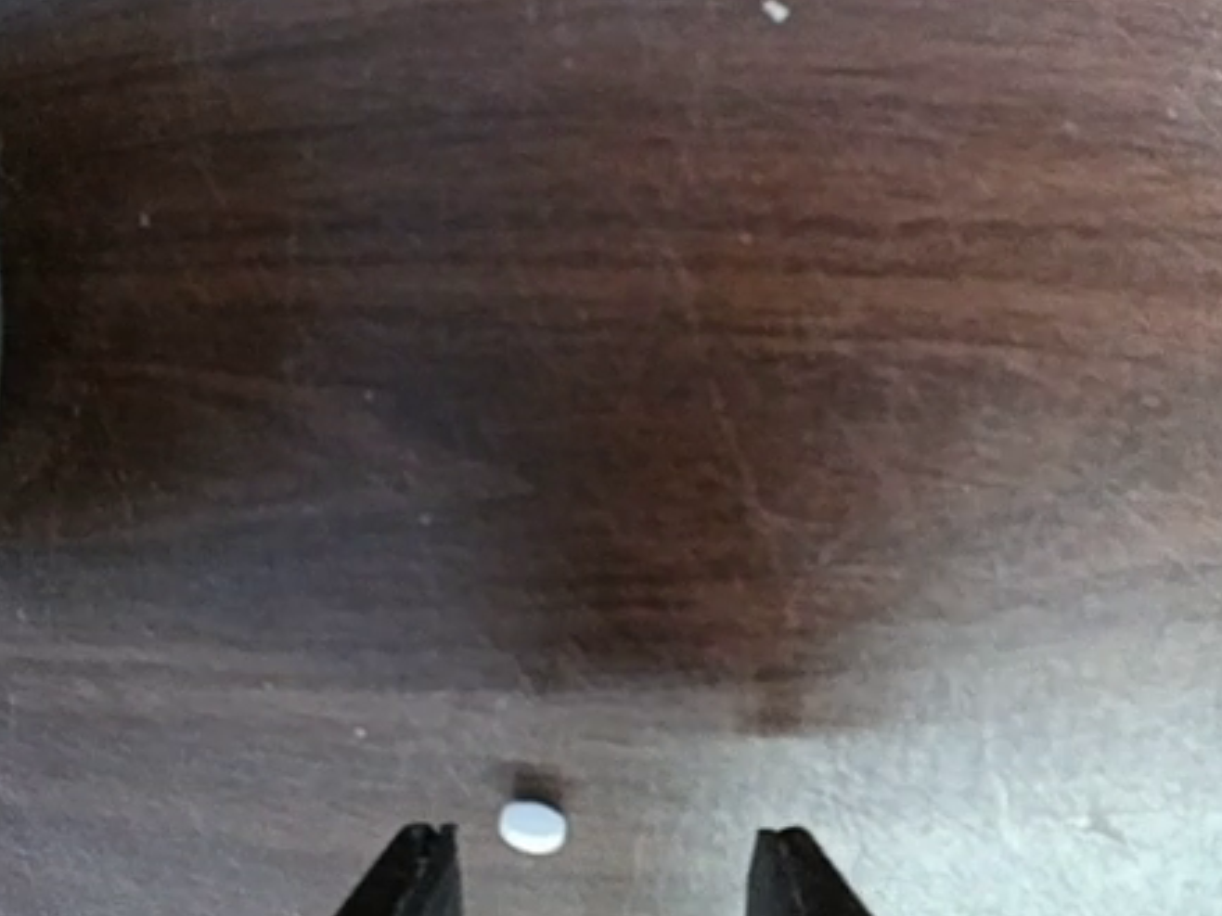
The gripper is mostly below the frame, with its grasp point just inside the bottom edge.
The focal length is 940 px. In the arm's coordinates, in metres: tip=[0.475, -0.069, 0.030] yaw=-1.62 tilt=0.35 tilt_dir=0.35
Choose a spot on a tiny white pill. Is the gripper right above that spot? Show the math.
Tiny white pill: at (530, 825)
Going straight down, the gripper lands at: (628, 786)
Gap right in the image ≈ -0.013 m
Gap up in the image ≈ -0.006 m
Image right, in the arm's axes = (cos(yaw), sin(yaw)) = (cos(-1.62), sin(-1.62)) = (-0.049, -0.999)
Image up, in the arm's axes = (-sin(yaw), cos(yaw)) = (0.999, -0.049)
Move = gap right × image right + gap up × image up = -0.013 × (-0.049, -0.999) + (-0.006) × (0.999, -0.049) = (-0.005, 0.013) m
Target = tip + move = (0.475, -0.069) + (-0.005, 0.013) = (0.470, -0.056) m
Distance to move = √((-0.005)² + 0.013²) = 0.014 m
Lined up (within 0.02 m)? 0.014 < 0.02, so yes
